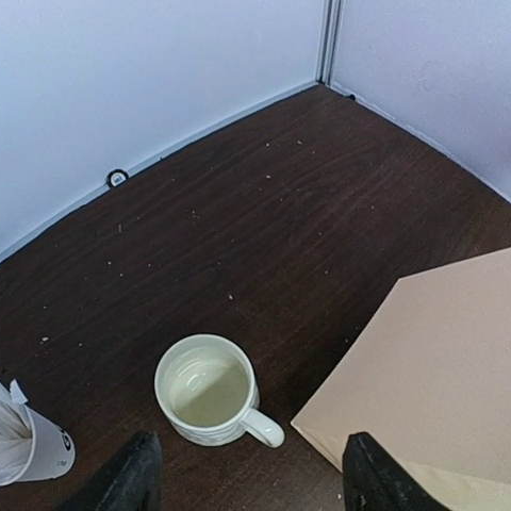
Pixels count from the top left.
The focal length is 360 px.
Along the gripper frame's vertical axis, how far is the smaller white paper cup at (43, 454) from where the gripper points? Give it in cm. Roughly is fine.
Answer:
17 centimeters down
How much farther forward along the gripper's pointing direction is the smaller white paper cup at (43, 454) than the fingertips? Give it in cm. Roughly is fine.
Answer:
10 centimeters
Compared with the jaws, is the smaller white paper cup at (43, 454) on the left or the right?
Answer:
Left
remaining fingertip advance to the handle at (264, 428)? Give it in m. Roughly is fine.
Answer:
0.14 meters
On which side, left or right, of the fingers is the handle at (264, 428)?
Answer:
Right
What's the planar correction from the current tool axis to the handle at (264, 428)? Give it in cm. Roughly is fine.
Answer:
1 centimeter right, 16 centimeters down
